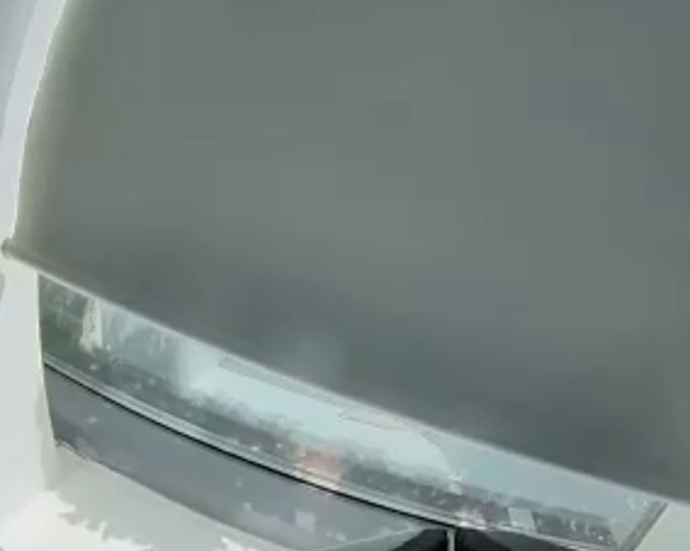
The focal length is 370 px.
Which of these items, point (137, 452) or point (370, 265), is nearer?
point (370, 265)

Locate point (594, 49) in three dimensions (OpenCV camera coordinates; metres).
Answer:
(0.135, -0.144, 0.177)

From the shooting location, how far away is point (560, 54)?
0.184 metres

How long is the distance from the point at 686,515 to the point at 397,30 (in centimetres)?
63.4

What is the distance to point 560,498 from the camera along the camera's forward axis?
0.451 meters

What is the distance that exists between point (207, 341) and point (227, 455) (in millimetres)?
312

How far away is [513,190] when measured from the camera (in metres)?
0.202

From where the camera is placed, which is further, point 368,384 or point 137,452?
point 137,452

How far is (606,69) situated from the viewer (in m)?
0.176

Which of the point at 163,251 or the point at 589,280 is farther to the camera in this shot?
the point at 163,251

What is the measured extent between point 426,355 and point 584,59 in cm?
21.0

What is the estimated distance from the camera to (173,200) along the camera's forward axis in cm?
26.9

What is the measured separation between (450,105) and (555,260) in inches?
4.41

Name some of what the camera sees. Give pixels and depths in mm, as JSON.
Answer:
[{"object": "lowered grey blind", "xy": [499, 149], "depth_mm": 202}]

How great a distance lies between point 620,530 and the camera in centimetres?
37.6

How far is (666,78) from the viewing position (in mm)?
163

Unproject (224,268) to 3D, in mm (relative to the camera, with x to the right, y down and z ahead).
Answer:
(-83, -6, 263)

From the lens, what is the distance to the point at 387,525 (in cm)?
41.1
